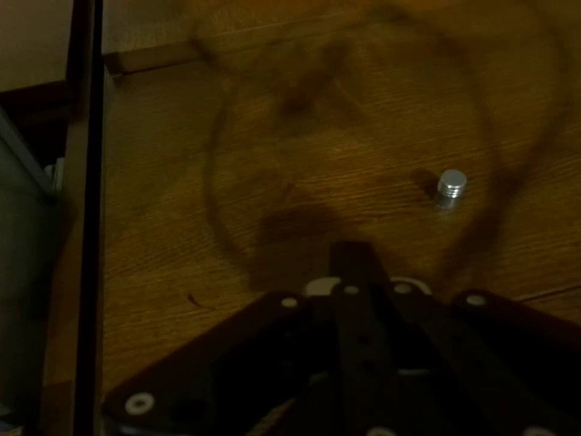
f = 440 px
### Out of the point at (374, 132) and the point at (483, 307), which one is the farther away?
point at (374, 132)

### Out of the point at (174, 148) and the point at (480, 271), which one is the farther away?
point at (174, 148)

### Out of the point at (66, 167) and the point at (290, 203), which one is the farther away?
point at (66, 167)

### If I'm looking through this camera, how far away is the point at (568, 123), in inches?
10.3

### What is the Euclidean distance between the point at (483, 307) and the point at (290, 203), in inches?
5.3

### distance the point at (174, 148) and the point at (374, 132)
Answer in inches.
4.8

